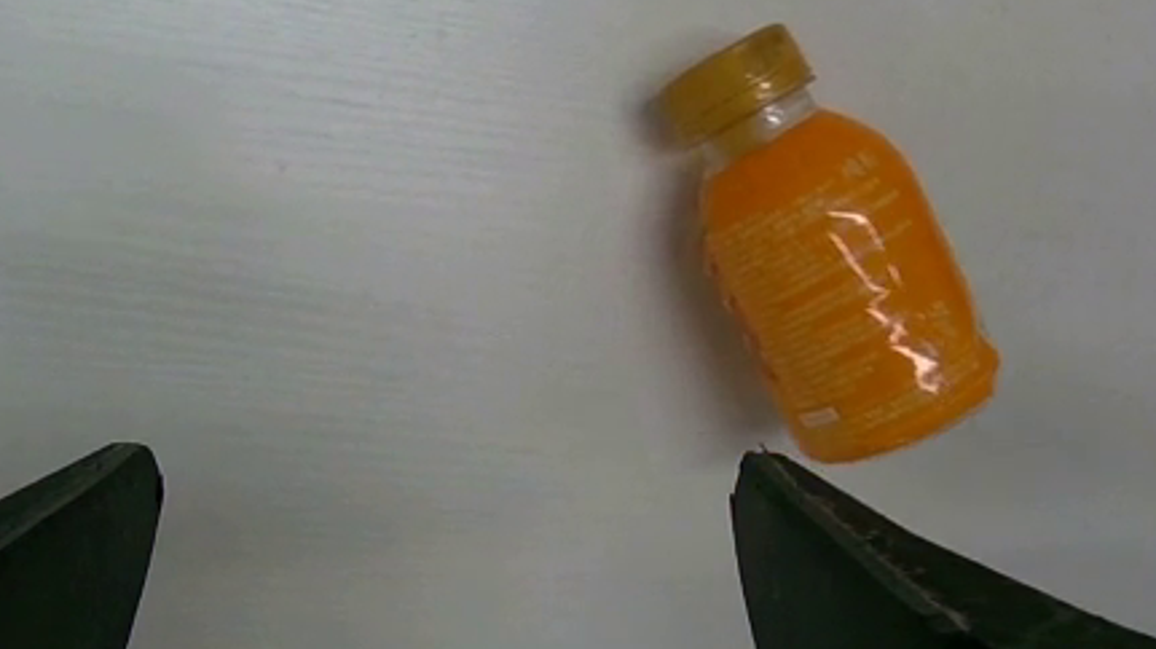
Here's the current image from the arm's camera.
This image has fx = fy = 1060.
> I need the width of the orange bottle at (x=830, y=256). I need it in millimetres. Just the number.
60
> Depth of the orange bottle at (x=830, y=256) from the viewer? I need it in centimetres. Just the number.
28.1
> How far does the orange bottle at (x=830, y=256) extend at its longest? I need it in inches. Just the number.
4.7
